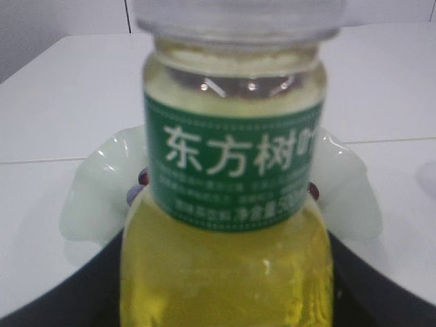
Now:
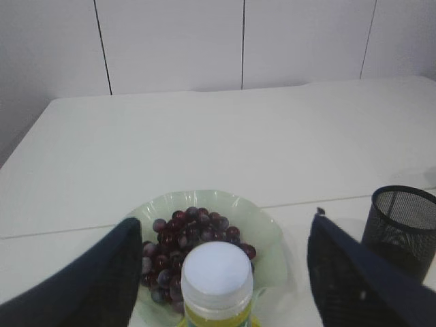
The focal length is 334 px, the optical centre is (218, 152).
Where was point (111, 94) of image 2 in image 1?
[129, 32]
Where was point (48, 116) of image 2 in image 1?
[54, 50]
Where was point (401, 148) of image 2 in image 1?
out of view
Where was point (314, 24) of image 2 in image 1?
out of view
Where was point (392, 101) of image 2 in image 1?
out of view
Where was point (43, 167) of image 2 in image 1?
[35, 95]
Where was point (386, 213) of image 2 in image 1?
out of view
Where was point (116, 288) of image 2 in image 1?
on the gripper
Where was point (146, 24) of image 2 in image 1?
out of view
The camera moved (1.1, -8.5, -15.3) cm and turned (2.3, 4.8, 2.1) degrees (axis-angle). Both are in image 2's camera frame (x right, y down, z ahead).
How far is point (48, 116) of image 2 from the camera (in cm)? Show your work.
Same point in image 1: (54, 50)
Lens distortion: small
Corrected for the turn = (54, 50) rotated by (-2.3, -4.8, -2.1) degrees = (16, 67)
Shift in y = 67 - 116 = -49 px
Pixels from centre = 67 - 152 = -85 px
Depth = (focal length * move down - pixels from centre * move ahead) / shift = (334 * (-8.5) - (-85) * (-15.3)) / (-49) = (-2839 - 1300.5) / (-49) = -4139.5 / (-49) = 84.5 cm
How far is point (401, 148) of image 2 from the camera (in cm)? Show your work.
Same point in image 1: out of view, so can't triangulate
Depth ≈ 70.3 cm
